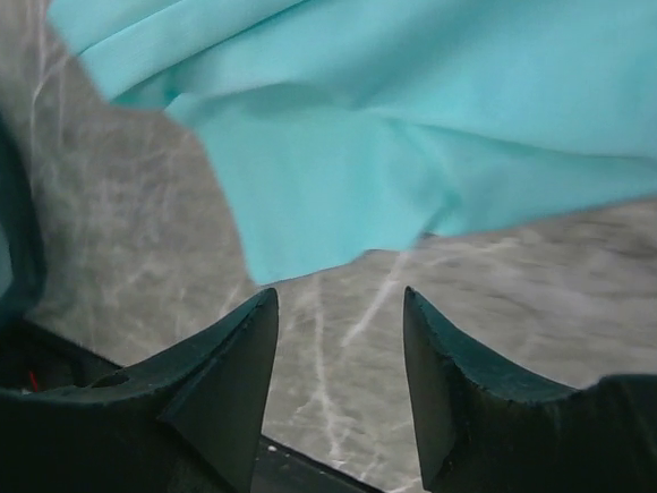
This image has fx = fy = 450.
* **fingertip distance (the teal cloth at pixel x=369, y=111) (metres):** 0.098
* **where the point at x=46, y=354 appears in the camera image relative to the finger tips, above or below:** below
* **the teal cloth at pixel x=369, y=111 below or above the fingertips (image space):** above
